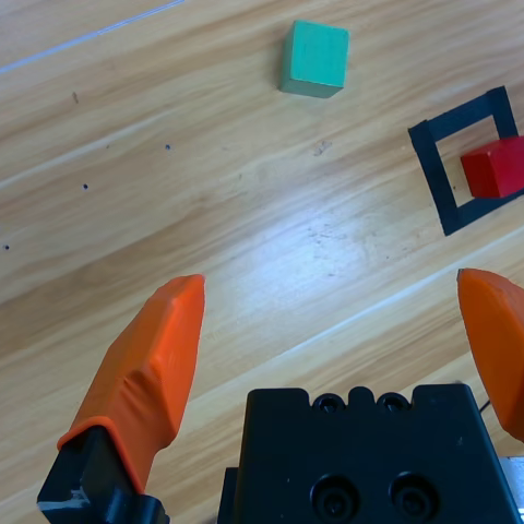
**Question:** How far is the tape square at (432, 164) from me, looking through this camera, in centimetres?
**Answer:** 38.0 centimetres

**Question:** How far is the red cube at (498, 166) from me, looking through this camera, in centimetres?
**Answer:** 35.0 centimetres

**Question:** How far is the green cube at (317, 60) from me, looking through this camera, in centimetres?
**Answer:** 30.3 centimetres

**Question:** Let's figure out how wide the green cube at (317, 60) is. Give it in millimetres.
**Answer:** 50 millimetres

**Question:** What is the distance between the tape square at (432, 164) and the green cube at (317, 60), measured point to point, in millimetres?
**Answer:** 141 millimetres

